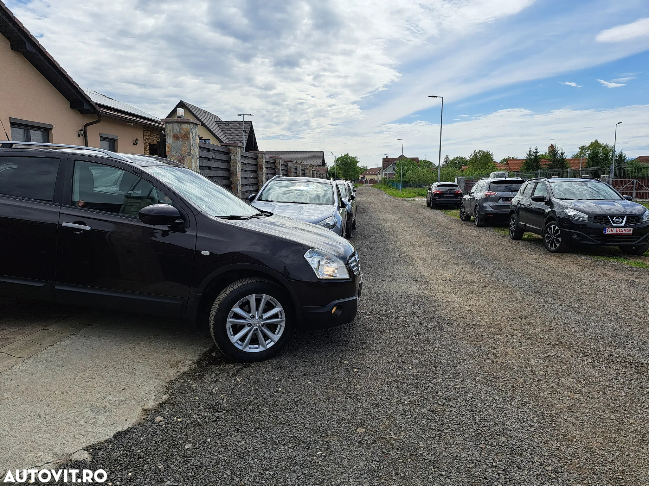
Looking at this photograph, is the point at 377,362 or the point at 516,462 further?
the point at 377,362

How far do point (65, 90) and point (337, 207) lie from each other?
9.34m

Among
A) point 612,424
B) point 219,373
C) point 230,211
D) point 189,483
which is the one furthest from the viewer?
point 230,211

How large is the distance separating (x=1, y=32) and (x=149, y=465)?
12413 millimetres

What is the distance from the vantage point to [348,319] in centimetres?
405

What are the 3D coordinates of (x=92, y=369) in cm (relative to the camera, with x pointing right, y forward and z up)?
(-184, 349, -100)

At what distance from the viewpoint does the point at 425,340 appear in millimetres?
4320

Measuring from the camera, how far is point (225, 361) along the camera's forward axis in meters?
3.78

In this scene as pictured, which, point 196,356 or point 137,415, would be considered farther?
point 196,356

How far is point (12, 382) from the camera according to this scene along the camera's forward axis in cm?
322

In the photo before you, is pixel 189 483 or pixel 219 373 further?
pixel 219 373

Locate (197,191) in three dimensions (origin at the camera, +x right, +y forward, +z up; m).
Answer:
(-1.27, 4.41, 0.52)

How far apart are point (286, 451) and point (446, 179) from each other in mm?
68964

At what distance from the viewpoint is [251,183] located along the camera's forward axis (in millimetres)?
15078

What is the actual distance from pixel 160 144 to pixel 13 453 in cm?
786

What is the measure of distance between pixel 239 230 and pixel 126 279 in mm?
1083

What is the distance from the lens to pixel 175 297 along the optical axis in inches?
150

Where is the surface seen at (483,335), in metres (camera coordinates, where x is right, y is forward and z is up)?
(1.62, 4.52, -0.95)

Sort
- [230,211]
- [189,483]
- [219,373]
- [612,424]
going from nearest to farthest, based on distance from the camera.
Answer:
[189,483] → [612,424] → [219,373] → [230,211]

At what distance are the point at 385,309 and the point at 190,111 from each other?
3725 centimetres

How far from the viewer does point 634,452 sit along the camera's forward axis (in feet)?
8.38

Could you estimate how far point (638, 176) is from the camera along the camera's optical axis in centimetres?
2627

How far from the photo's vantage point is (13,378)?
3.29 meters
